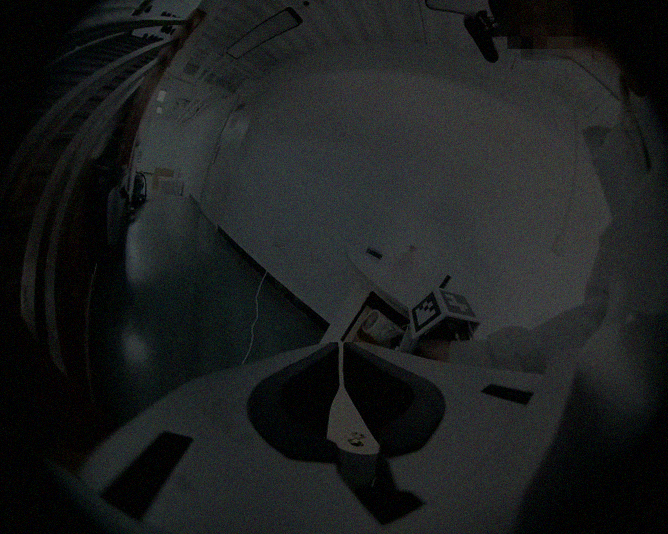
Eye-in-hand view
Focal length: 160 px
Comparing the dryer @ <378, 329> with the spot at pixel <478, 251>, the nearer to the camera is the dryer @ <378, 329>.
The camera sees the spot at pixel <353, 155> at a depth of 916 mm.
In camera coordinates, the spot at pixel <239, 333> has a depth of 816 mm.
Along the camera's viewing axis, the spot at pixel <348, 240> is 1005 mm out.
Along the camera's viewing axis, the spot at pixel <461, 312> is 184 mm out.
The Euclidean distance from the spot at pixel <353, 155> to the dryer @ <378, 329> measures 1045 mm.
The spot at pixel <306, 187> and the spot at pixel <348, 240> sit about 538 mm from each other.
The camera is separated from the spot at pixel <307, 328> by 1100 mm.
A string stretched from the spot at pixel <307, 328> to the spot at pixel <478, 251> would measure 1179 mm.
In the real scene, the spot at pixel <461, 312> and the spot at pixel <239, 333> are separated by 1041 mm, point to point.
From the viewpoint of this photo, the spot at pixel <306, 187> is 1107 mm away.
